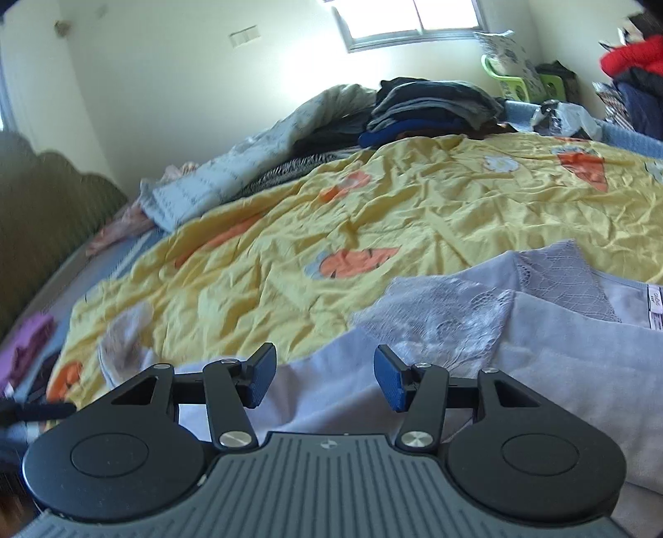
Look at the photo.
Order point 531,95 and point 399,172 by distance to the camera: which is closest?
Answer:
point 399,172
How far into the scene is point 183,86, counting from the camera? (Unit: centimeters)
Answer:
153.1
Looking at this photo, would you say point 229,245 is nearer to the camera than point 372,148? Yes or no?
Answer:
Yes
What's the z-distance of point 306,242 from the camera? (Unit: centimeters)
Answer:
35.5
What's the camera depth reading for point 131,410? (Unit: centimeters)
Answer:
5.8
Find the real distance, not the image one, between point 531,95 and point 183,86. (Unit: centimeters)
Answer:
217.7
Length of the straight line joining point 306,242 and point 372,148? (Unit: centimeters)
Answer:
45.4
